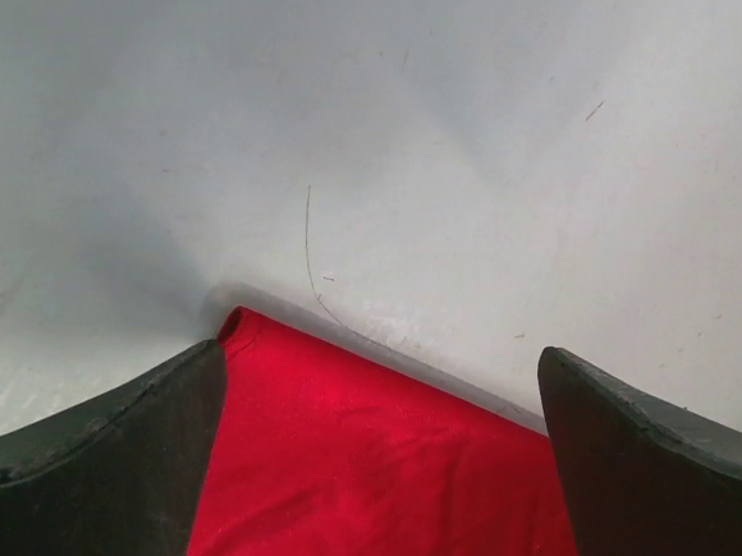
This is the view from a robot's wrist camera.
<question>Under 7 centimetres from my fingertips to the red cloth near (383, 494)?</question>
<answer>no</answer>
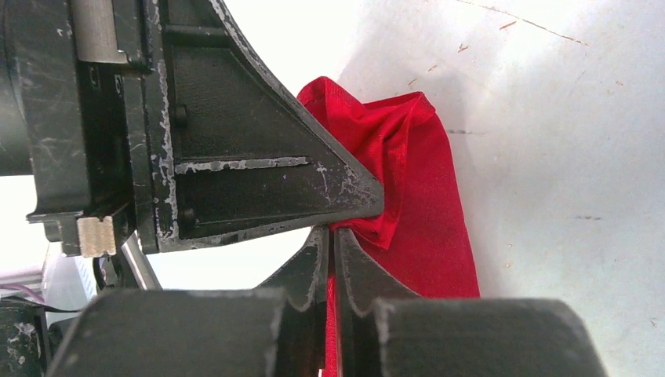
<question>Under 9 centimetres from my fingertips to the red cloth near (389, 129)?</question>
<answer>yes</answer>
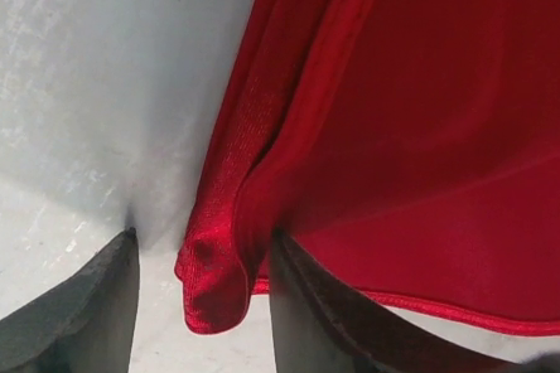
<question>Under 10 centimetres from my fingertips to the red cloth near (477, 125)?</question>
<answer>yes</answer>
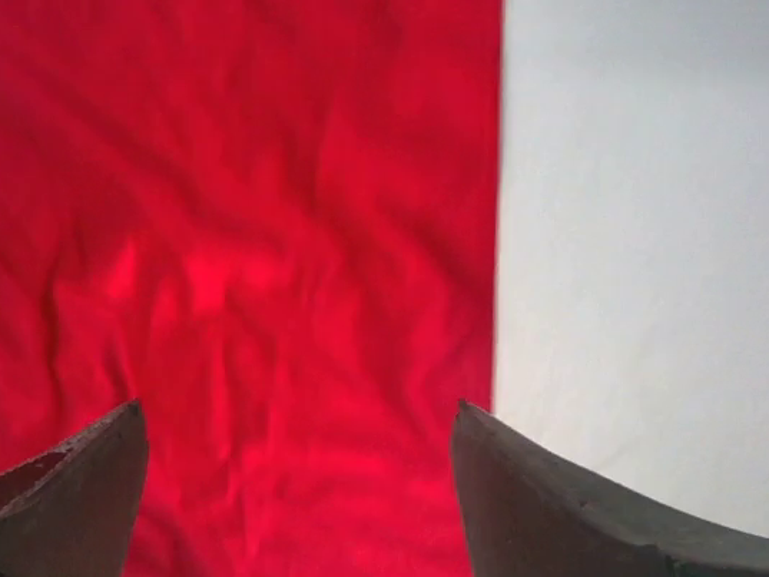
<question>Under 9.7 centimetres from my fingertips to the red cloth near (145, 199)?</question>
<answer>no</answer>
